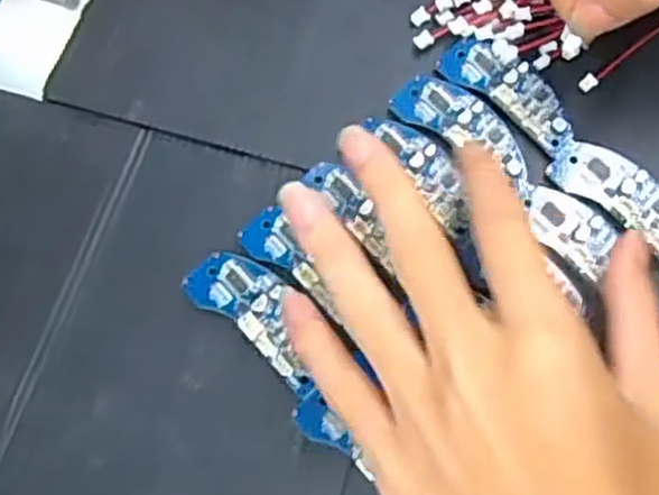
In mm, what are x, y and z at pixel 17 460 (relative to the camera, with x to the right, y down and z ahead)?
(-107, 73, 318)

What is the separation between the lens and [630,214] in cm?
29.0

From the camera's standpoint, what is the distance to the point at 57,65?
0.351 m

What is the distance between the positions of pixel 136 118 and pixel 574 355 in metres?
0.212

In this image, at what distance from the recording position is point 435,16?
324 mm

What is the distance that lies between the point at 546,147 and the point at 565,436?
0.446 ft

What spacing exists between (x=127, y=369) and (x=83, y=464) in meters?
0.034

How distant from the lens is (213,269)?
0.316 metres

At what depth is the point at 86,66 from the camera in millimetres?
351

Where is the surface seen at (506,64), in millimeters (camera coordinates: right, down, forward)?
(73, -75, 308)

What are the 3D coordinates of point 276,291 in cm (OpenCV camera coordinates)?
(-1.8, 1.5, 30.7)

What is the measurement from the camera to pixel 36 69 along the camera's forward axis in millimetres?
353

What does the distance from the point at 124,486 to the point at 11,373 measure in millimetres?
61

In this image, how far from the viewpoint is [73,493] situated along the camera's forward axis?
0.315m

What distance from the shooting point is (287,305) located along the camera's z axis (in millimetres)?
273

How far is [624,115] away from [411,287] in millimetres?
135

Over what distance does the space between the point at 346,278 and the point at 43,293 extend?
0.457 ft

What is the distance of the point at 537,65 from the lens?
0.314 metres
